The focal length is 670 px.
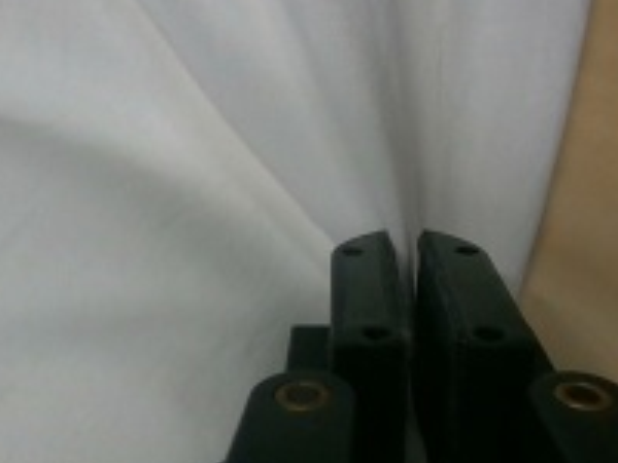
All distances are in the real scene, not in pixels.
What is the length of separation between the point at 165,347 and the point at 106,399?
0.049 ft

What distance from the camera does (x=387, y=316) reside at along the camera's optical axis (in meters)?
0.081

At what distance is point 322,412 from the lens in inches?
2.62

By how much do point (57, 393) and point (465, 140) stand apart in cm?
9.7

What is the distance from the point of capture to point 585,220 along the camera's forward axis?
13.4 cm

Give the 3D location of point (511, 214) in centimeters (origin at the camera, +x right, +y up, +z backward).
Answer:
(4.0, 0.3, -13.0)

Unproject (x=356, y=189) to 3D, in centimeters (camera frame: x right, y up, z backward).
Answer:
(1.0, 0.8, -13.3)

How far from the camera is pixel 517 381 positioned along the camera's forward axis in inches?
2.87

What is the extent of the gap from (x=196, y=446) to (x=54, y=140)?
0.086 m

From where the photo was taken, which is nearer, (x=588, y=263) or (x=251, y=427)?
(x=251, y=427)

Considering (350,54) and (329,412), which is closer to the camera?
(329,412)

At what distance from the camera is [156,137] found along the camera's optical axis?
0.160m

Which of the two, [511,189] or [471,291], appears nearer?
[471,291]

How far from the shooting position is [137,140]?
162mm

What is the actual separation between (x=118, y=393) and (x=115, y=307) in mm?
19

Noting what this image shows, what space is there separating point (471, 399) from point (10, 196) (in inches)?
5.16

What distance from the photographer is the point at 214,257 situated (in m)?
0.142

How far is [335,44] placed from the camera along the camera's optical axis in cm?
15.1

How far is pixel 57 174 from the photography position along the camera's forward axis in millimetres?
164

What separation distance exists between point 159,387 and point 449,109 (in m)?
0.082

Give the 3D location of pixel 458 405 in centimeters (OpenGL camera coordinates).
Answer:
(1.7, -2.0, -7.4)
